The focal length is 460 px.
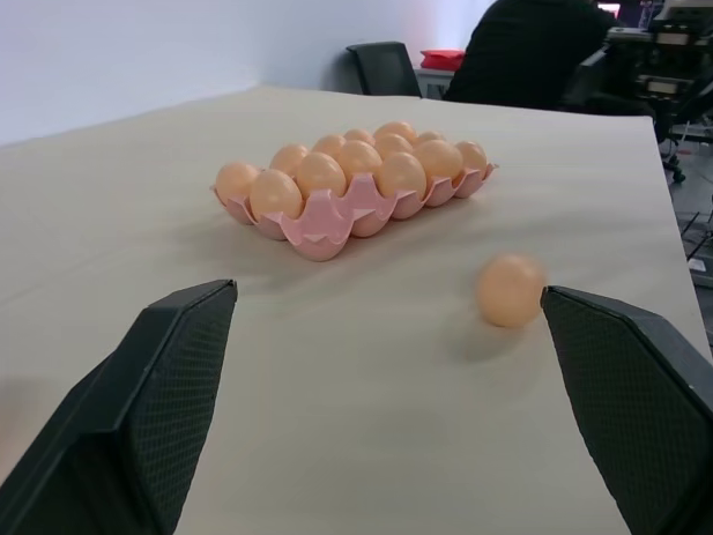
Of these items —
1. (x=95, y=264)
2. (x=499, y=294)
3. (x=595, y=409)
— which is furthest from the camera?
(x=95, y=264)

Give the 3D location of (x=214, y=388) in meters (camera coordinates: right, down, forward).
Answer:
(-0.027, 0.023, 0.087)

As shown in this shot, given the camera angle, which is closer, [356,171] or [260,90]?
[356,171]

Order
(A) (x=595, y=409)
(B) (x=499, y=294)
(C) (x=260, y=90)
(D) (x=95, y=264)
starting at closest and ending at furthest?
1. (A) (x=595, y=409)
2. (B) (x=499, y=294)
3. (D) (x=95, y=264)
4. (C) (x=260, y=90)

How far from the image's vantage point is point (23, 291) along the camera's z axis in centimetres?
27.8

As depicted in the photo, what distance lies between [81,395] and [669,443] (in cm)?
8.2

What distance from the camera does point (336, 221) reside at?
304mm

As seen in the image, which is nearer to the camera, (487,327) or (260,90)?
(487,327)

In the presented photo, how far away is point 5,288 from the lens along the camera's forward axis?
0.282 meters

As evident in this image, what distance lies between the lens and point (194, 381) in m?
0.076

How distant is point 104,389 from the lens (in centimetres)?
6.1

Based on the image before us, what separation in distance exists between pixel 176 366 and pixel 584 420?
0.240 feet

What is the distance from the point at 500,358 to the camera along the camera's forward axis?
8.72 inches

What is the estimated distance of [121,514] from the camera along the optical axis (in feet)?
0.200

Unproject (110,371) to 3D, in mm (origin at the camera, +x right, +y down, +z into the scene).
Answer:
(-35, 15, 64)

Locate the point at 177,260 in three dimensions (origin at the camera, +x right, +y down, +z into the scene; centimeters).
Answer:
(-12.4, -0.5, 31.2)

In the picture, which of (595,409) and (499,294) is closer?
(595,409)

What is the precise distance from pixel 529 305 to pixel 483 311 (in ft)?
0.081

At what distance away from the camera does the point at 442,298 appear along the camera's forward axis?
26.5 centimetres

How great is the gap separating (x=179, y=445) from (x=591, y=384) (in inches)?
2.85

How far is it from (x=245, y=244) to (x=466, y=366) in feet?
0.628

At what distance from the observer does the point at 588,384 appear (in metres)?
0.084

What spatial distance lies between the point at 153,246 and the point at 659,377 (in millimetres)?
332
